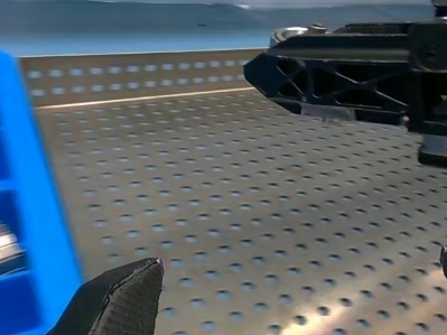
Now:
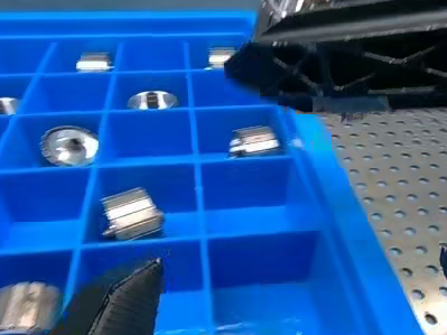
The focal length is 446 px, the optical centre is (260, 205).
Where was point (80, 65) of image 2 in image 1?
out of view
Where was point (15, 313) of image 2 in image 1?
out of view
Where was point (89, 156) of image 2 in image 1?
out of view
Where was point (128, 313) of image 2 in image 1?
on the gripper
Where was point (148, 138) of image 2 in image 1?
out of view
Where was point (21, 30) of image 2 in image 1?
out of view
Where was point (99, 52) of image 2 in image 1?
out of view
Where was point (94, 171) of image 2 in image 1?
out of view
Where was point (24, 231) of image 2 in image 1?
out of view
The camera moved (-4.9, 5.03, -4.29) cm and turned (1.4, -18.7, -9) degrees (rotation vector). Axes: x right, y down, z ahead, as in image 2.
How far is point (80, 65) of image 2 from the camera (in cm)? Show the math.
In image 1: out of view, so can't triangulate
Estimated depth ~ 30.8 cm
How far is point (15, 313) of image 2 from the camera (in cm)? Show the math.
In image 1: out of view, so can't triangulate
Estimated depth ~ 15.8 cm
